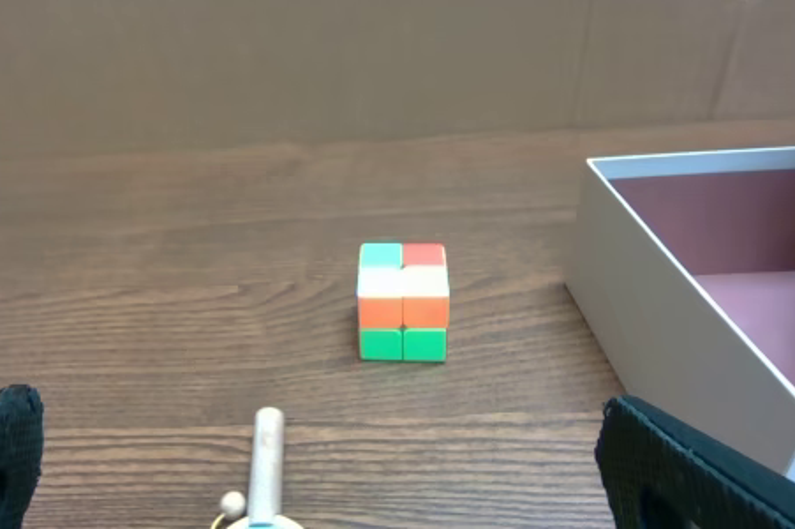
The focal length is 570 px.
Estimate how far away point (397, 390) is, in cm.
31.2
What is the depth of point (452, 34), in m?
0.55
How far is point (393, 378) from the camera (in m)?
0.32
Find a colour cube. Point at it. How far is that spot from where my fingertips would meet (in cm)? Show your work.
Where the fingertips would meet: at (320, 415), depth: about 9.5 cm
Colour cube: at (402, 270), depth: about 32.1 cm
Ahead = object depth - fingertip depth = 32.1 - 9.5 = 22.6 cm
Right of the fingertips: about 4.4 cm
Down from the fingertips: about -0.2 cm
Total distance = sqrt(ahead^2 + right^2 + down^2) = sqrt(22.6^2 + 4.4^2 + (-0.2)^2) = 23.0 cm
